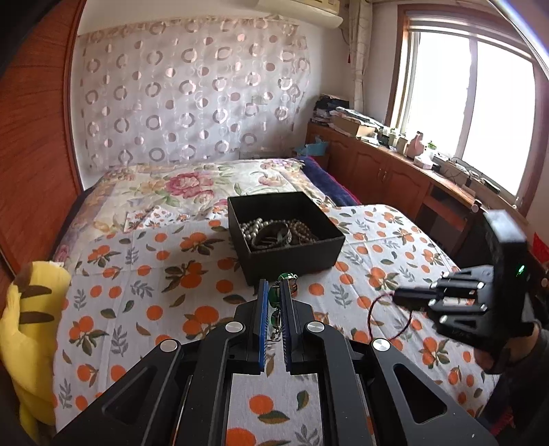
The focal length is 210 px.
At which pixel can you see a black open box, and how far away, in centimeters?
[322,247], 25.1 centimeters

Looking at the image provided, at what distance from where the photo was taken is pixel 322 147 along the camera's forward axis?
1862 mm

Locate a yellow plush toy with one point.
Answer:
(27,329)

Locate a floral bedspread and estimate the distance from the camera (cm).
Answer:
[178, 192], 96.9 cm

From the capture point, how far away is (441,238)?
4.282 ft

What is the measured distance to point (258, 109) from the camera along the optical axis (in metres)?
1.827

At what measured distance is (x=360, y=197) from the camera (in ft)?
5.468

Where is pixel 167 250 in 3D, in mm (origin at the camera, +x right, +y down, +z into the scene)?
(-157, 25, 283)

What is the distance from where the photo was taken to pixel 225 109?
67.67 inches

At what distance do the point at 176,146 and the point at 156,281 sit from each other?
75.55 inches

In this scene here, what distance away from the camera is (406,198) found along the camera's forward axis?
1248 mm

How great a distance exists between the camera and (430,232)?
140.2 cm

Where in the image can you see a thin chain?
(275,304)

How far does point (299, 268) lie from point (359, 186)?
1.610 meters

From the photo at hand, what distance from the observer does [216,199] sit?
938 mm

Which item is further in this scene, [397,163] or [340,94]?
[340,94]

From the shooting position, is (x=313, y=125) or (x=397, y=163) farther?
(x=313, y=125)

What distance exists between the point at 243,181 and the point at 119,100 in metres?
1.518

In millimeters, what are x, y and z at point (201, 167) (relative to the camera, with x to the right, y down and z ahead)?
(-449, -407, 1215)

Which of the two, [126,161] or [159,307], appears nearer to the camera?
[159,307]

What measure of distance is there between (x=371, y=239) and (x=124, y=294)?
1.317 feet
